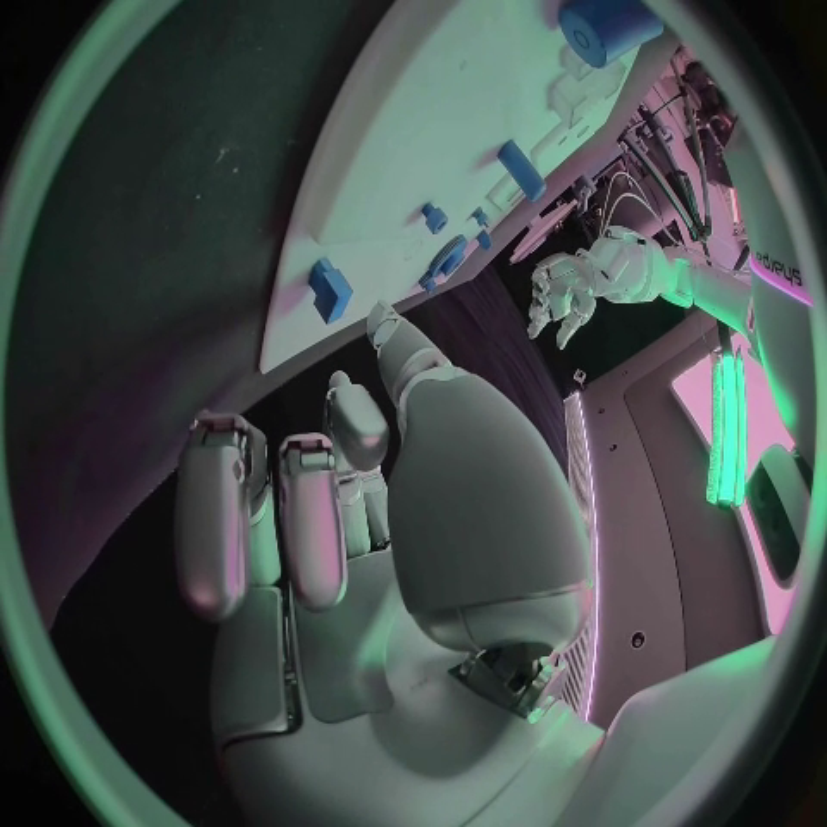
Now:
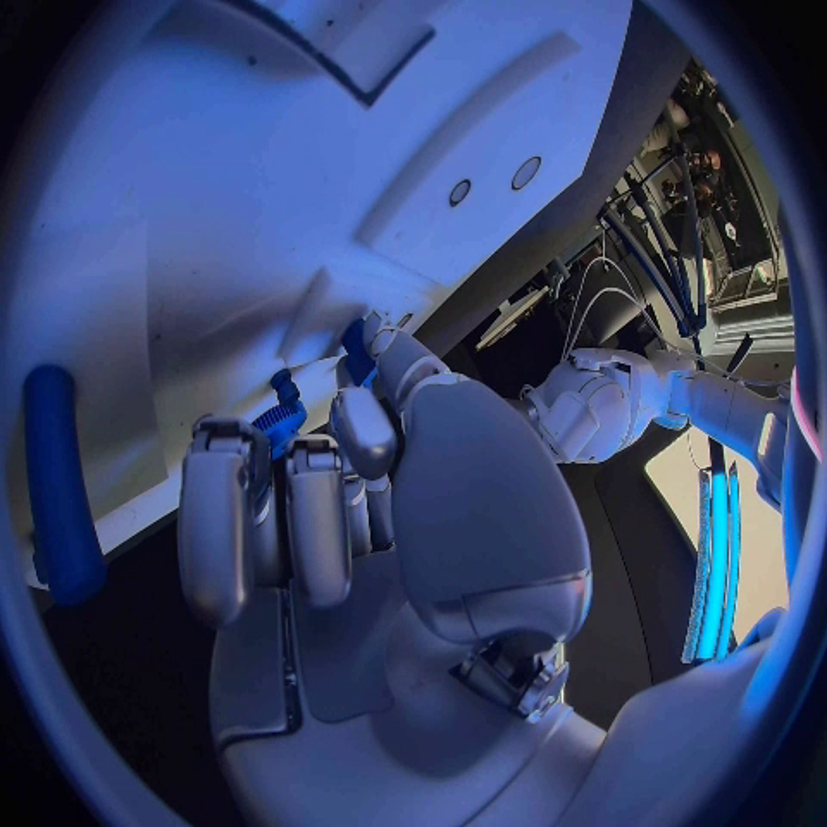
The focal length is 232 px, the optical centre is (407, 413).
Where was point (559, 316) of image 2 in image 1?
[586, 231]
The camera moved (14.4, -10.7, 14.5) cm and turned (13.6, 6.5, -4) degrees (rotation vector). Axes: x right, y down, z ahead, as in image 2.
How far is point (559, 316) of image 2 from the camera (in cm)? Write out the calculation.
In image 1: (586, 231)
Lens distortion: too large to triangulate
Depth by eye ~ 198.2 cm
